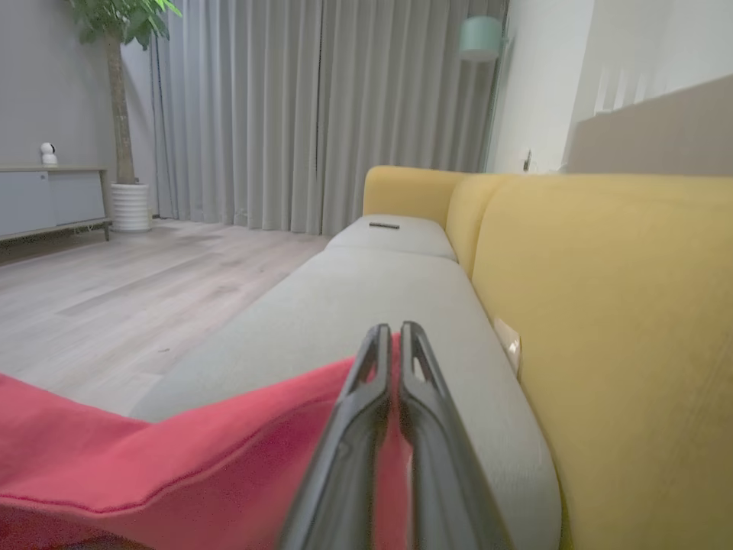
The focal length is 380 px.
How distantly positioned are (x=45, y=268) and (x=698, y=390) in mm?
2691

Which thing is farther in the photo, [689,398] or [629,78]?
[629,78]

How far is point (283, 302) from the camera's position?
81.2cm

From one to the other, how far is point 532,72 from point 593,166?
1151 millimetres

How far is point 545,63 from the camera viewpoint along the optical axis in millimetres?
1852

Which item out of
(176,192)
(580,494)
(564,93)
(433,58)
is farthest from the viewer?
(176,192)

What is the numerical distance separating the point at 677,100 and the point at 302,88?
3155mm

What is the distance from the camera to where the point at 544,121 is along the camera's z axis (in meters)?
1.77

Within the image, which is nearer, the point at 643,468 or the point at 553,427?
the point at 643,468

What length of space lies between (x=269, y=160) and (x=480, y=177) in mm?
2389

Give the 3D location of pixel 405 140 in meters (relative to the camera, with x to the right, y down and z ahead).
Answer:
(0.353, -1.197, 3.433)

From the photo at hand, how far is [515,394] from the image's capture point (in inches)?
21.42

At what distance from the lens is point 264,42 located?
3.40 meters

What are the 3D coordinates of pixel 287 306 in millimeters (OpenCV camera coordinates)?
(-162, 66, 780)

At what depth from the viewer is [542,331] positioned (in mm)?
599

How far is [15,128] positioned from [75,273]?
1.14 m

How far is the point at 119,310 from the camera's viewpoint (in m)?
1.61

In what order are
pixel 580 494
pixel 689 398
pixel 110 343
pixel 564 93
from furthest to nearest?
pixel 564 93
pixel 110 343
pixel 580 494
pixel 689 398

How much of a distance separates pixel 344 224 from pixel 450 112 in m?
1.36

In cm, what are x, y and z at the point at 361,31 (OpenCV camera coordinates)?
(-3.8, -203.0, 328.1)

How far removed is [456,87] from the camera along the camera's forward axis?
327.5 cm

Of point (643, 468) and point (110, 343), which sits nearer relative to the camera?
point (643, 468)

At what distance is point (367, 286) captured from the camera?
0.92m
